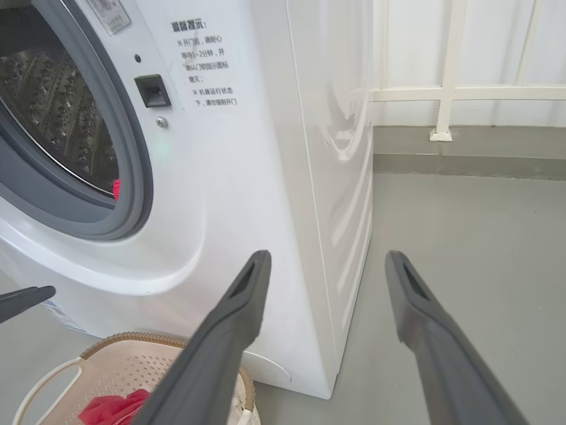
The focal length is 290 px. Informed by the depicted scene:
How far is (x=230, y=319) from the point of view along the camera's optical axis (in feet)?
0.240

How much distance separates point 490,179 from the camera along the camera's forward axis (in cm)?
78.1

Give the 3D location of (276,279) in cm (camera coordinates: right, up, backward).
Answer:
(-0.6, -6.2, -27.0)

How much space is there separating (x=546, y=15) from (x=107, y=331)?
130.2 cm

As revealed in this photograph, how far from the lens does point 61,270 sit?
1.475ft

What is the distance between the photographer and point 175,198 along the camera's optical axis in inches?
11.10

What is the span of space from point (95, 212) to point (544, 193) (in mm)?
999

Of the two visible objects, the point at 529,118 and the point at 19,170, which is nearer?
the point at 19,170

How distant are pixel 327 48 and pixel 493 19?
33.10 inches

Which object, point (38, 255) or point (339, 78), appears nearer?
point (339, 78)

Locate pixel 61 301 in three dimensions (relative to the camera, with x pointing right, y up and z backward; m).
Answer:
(-0.395, -0.160, -0.550)

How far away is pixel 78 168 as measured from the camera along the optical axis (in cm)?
47.9

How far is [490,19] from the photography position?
2.418 ft

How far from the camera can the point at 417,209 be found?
74.8cm

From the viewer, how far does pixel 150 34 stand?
6.73 inches

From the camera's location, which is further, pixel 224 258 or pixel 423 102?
pixel 423 102

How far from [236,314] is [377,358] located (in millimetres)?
484

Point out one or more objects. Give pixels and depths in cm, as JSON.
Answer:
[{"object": "white railing", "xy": [502, 93], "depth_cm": 78.2}]
